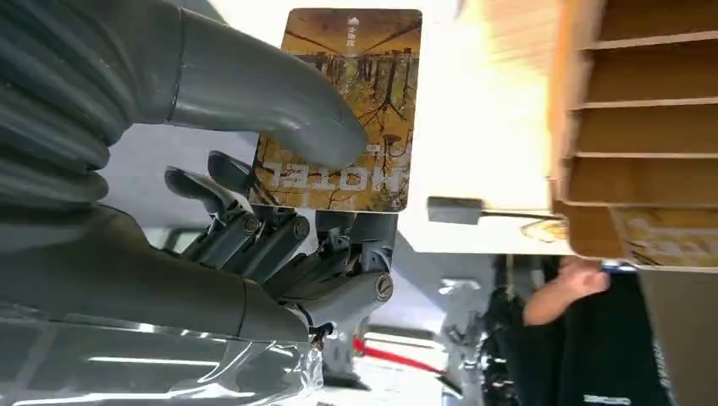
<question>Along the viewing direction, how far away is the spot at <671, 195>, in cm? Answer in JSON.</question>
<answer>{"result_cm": 19.0}</answer>
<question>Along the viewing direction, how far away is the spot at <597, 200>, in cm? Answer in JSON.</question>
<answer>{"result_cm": 20.0}</answer>
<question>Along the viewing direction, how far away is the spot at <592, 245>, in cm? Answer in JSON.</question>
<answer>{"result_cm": 21.7}</answer>
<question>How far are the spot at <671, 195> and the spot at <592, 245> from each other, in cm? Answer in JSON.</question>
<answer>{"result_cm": 4.7}</answer>
